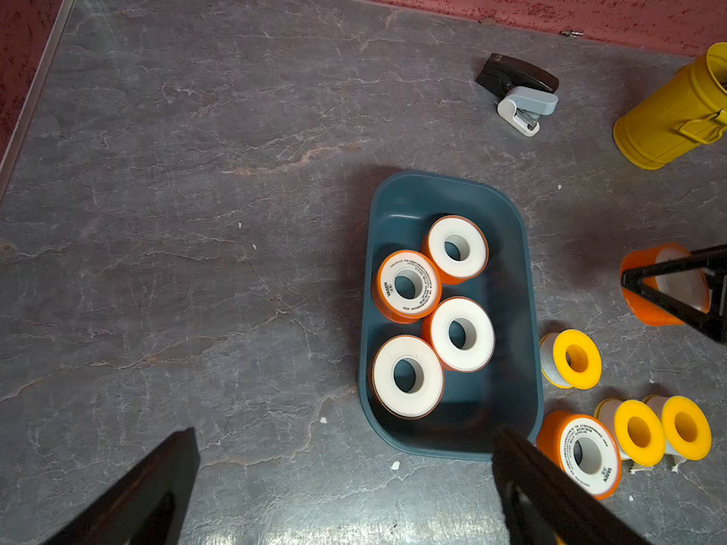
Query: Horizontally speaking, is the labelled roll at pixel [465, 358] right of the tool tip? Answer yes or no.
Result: Yes
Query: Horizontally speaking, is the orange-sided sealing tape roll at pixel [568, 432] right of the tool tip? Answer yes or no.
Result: Yes
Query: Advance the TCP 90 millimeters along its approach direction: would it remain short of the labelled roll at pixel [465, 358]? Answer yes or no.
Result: Yes
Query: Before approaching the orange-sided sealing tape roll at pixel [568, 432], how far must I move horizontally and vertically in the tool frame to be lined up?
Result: 0.225 meters to the right, then 0.184 meters down
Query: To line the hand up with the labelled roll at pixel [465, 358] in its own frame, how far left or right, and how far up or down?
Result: 0.122 meters to the right, then 0.123 meters down
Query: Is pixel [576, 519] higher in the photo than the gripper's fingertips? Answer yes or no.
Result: No
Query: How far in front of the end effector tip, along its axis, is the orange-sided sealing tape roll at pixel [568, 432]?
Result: Approx. 0.141 meters
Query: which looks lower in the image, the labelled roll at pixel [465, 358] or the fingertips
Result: The fingertips
